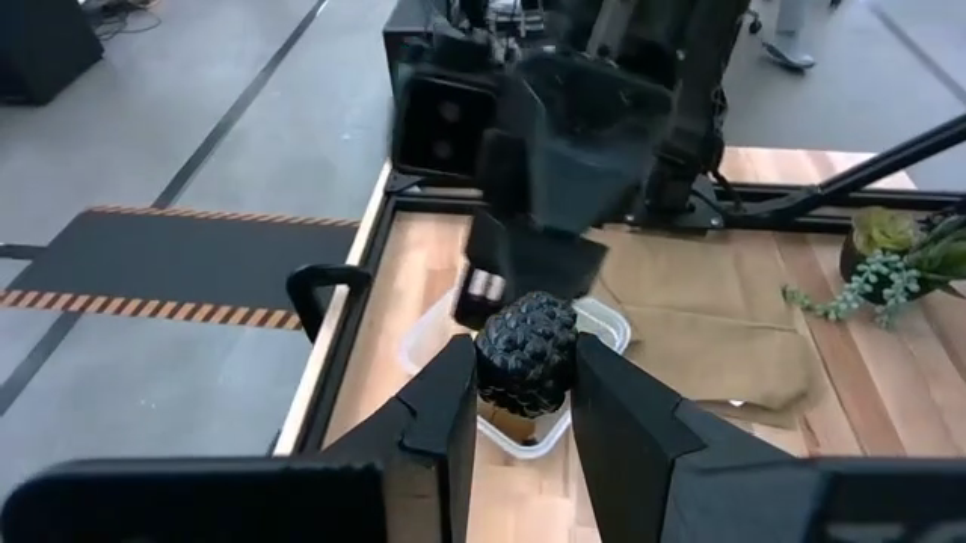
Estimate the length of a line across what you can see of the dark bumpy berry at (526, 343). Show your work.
Actual size ≈ 2.6 cm
Edges: (526, 296), (526, 417)
Size in the image = 417 − 296 = 121 px
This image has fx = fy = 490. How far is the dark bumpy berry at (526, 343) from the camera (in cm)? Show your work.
Distance = focal length × actual size / size in the image = 490 × 2.6 / 121 = 10.5 cm
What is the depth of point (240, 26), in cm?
319.2
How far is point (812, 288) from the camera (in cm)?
56.5
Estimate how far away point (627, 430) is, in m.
0.073
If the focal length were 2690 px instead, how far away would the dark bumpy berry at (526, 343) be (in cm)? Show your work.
Distance = focal length × actual size / size in the image = 2690 × 2.6 / 121 = 57.8 cm
